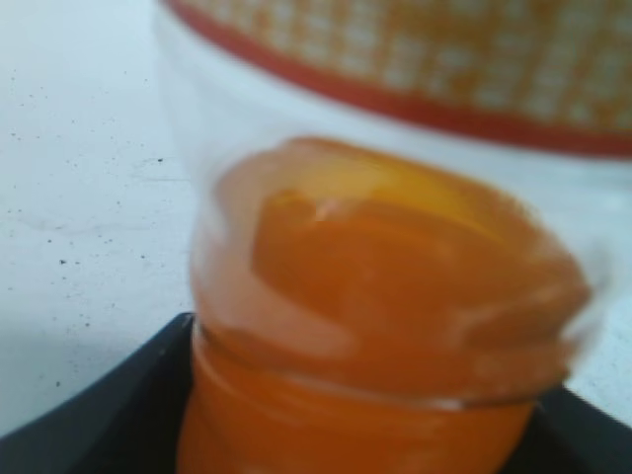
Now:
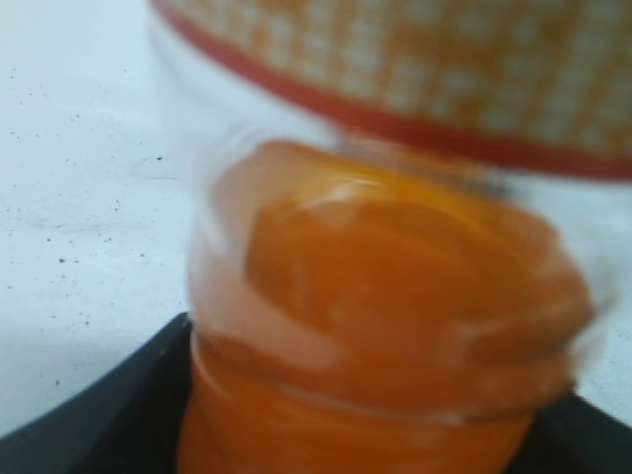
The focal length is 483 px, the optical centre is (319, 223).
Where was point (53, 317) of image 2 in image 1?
[54, 318]
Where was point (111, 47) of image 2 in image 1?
[111, 49]
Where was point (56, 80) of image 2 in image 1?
[57, 82]
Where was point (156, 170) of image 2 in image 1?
[157, 171]
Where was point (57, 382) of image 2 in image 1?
[58, 383]
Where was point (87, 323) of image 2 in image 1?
[88, 324]
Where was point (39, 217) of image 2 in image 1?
[39, 218]
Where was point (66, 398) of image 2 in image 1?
[67, 399]
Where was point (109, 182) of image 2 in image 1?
[109, 183]
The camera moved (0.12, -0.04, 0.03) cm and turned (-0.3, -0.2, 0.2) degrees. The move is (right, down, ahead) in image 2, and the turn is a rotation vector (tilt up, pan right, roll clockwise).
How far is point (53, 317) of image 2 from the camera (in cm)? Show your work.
Match in image 1: (54, 318)
Lens distortion: small
Corrected for the turn = (54, 318) rotated by (0.3, 0.2, -0.2) degrees = (57, 316)
Shift in x = 57 - 53 = 4 px, too small to triangulate
Depth ≈ 18.0 cm
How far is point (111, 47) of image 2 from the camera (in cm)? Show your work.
Match in image 1: (111, 49)
Lens distortion: small
Corrected for the turn = (111, 49) rotated by (0.3, 0.2, -0.2) degrees = (112, 47)
Shift in x = 112 - 111 = 1 px, too small to triangulate
Depth ≈ 34.1 cm
